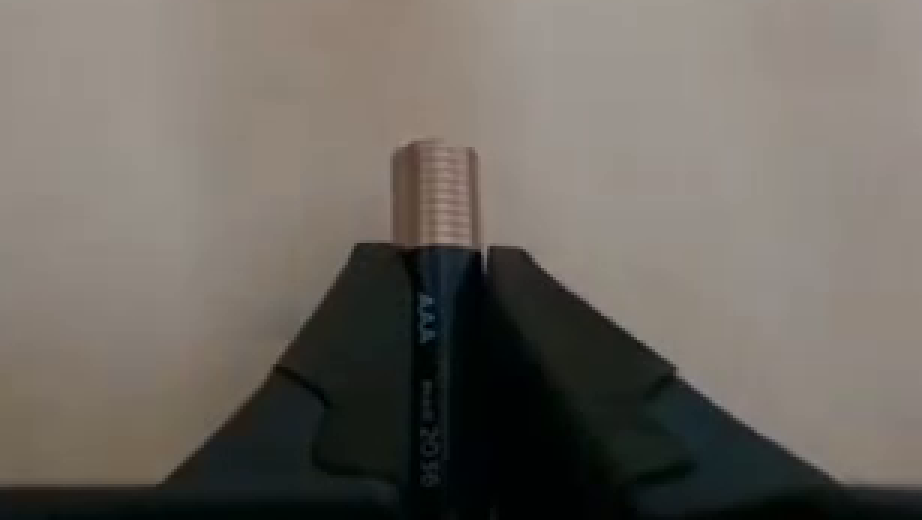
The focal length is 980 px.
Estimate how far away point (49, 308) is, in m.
0.120
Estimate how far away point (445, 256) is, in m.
0.100
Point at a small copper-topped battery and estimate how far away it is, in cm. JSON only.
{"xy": [439, 217], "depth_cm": 10.3}
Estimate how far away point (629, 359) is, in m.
0.078
